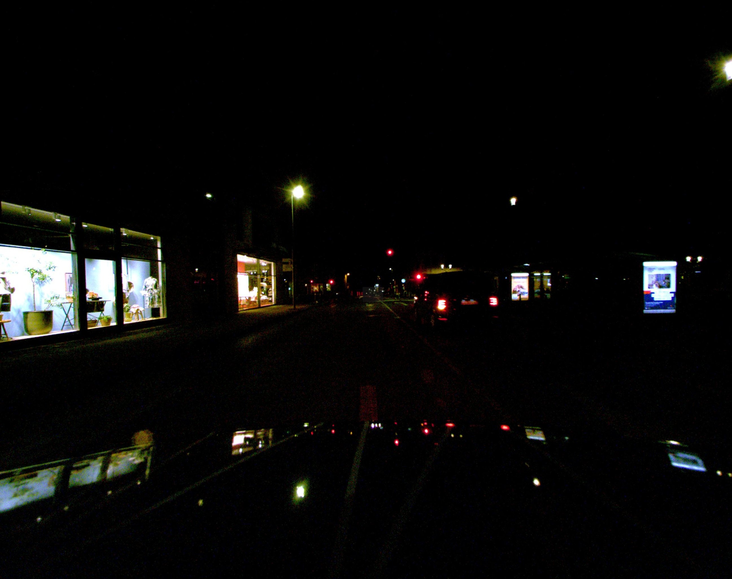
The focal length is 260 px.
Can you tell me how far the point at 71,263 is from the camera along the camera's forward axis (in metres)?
7.20

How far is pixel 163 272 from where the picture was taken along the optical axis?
10205 mm

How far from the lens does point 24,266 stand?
6.80 metres

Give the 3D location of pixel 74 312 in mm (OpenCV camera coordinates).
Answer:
(-8300, 577, 7272)

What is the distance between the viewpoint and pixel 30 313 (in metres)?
6.90

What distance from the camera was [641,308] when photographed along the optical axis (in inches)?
368

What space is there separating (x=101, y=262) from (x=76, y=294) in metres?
1.20

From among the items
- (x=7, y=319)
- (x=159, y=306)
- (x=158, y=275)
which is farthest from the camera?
(x=158, y=275)

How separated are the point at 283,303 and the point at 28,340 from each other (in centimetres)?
1653

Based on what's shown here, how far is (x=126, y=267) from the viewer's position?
9.51m

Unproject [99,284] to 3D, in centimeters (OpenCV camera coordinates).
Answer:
(-900, -26, 863)

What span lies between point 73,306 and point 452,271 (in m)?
37.3

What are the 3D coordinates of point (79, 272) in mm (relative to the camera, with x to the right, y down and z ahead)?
(-8161, -560, 7281)

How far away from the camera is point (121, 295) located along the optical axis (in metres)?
8.61

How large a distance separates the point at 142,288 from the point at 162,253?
1550mm

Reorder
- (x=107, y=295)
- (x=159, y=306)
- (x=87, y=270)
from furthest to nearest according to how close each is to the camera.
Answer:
(x=159, y=306) > (x=107, y=295) > (x=87, y=270)

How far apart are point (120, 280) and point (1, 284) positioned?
2630 millimetres

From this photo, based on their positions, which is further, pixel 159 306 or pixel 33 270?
pixel 159 306

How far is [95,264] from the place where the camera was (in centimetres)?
847

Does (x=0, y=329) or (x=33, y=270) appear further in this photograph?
(x=33, y=270)

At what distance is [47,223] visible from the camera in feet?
24.9

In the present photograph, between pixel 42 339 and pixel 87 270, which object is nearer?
pixel 42 339

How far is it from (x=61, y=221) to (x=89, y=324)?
3131 millimetres
